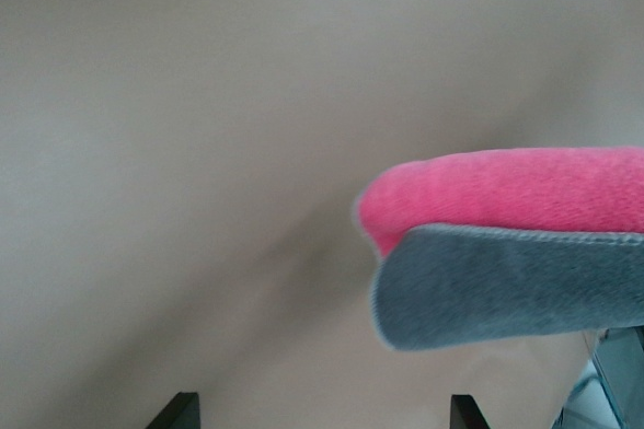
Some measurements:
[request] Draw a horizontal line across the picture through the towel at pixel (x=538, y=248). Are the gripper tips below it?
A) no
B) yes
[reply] B) yes
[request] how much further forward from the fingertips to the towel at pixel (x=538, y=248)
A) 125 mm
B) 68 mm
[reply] A) 125 mm
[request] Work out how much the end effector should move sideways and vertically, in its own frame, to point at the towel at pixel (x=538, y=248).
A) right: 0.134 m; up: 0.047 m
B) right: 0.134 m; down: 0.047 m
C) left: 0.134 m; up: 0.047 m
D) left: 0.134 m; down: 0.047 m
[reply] A) right: 0.134 m; up: 0.047 m
